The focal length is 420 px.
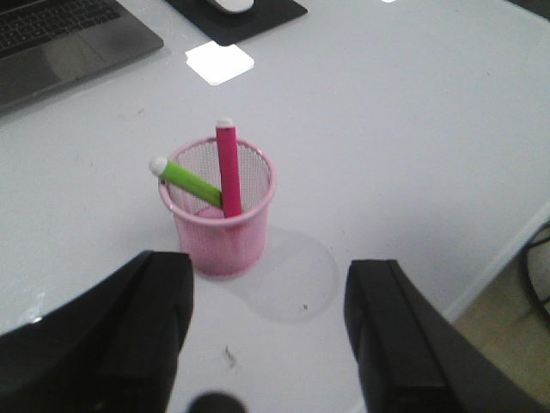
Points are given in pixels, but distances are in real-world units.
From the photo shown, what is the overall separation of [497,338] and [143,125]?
41.57 inches

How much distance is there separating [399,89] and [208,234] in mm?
353

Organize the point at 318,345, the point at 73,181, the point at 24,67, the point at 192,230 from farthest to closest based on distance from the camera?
1. the point at 24,67
2. the point at 73,181
3. the point at 318,345
4. the point at 192,230

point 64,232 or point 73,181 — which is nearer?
point 64,232

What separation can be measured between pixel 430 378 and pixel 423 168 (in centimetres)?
42.2

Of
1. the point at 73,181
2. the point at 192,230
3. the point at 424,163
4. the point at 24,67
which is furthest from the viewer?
the point at 24,67

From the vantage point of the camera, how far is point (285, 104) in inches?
20.43

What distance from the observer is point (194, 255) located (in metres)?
0.356

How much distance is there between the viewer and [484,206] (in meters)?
0.441

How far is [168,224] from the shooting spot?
1.338ft

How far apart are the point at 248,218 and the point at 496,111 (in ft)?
1.289

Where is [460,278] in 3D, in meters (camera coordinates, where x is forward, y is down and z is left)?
(0.390, 0.084, -0.170)

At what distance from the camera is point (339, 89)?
0.542 m

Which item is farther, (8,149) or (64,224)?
(8,149)

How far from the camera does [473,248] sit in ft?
1.348

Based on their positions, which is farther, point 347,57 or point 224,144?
point 347,57

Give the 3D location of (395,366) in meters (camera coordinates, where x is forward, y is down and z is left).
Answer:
(0.076, 0.032, -0.021)

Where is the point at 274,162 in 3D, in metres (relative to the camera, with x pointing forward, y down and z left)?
(0.462, -0.028, 0.001)

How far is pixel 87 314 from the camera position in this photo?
0.080 metres

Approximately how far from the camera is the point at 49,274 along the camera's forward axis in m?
0.372

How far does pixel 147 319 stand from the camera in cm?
8.8

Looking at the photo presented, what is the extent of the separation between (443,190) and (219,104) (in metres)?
0.275

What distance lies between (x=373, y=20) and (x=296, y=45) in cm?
13.8
